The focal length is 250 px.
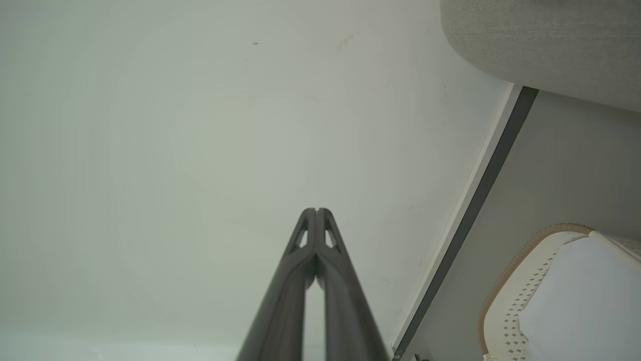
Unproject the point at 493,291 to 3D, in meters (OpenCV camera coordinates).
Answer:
(0.328, 0.165, 0.428)

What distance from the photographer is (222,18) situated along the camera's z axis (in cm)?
42.8

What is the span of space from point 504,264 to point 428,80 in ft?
1.543

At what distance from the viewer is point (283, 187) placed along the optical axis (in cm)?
60.6

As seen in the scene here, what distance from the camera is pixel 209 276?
74.8 centimetres

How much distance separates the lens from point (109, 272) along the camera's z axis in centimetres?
72.5

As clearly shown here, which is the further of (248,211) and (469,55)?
(248,211)

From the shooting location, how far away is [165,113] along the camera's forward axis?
19.88 inches

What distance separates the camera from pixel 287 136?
21.30 inches

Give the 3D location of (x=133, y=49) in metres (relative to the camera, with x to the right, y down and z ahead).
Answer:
(-0.335, -0.284, 0.443)

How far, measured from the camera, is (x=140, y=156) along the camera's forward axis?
0.549 meters

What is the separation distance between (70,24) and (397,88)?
623 millimetres

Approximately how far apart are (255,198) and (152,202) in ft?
0.844

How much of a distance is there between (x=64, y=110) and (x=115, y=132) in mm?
102

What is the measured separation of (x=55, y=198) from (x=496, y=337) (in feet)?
3.404

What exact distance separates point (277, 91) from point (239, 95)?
0.078 meters

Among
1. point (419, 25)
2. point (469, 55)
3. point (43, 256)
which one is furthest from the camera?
point (43, 256)

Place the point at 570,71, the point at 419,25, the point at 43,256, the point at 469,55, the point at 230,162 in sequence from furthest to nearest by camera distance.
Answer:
the point at 43,256, the point at 230,162, the point at 419,25, the point at 469,55, the point at 570,71

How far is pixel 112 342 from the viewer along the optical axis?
91.7cm

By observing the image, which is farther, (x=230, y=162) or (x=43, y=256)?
(x=43, y=256)

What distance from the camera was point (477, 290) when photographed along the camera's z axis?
64.5cm

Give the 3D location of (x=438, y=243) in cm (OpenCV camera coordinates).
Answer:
(37.8, 13.0, 72.4)

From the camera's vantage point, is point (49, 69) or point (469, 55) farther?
point (49, 69)
